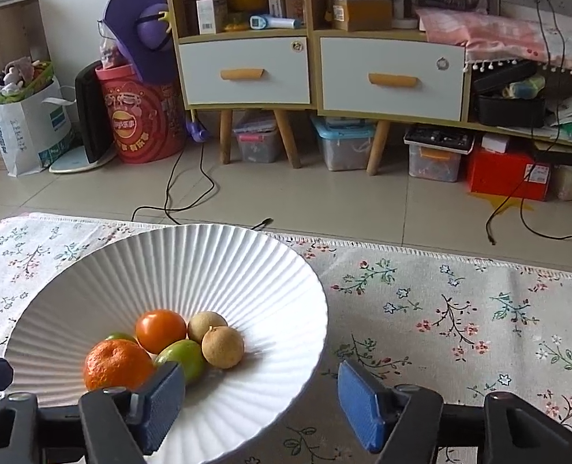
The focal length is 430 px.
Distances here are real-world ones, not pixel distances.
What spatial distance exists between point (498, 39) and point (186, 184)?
36.66 inches

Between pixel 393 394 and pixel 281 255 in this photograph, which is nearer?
pixel 393 394

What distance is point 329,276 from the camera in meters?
0.33

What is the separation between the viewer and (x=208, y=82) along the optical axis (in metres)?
1.13

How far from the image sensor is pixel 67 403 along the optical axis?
214 mm

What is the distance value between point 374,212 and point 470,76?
423 mm

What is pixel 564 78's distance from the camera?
87.6cm

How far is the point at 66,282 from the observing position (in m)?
0.29

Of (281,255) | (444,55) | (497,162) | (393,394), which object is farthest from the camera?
(497,162)

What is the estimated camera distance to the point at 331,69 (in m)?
1.02

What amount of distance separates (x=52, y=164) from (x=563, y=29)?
175.0cm

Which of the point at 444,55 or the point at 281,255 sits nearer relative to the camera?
the point at 281,255

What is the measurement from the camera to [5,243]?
1.367ft

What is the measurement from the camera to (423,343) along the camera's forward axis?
0.28 metres

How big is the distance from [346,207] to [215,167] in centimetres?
44.2

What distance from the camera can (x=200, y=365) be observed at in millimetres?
240

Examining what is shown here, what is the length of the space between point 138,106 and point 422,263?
1177 mm

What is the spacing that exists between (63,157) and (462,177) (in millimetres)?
1398

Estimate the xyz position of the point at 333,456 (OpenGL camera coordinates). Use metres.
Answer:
(0.028, -0.121, -0.211)

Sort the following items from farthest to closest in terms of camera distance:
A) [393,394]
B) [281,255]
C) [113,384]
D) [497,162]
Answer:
[497,162] > [281,255] > [113,384] > [393,394]

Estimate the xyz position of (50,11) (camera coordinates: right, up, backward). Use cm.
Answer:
(-91.9, 91.4, -137.3)

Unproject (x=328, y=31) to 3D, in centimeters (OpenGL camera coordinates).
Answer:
(10.9, 49.1, -97.0)

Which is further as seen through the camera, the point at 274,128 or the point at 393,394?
the point at 274,128
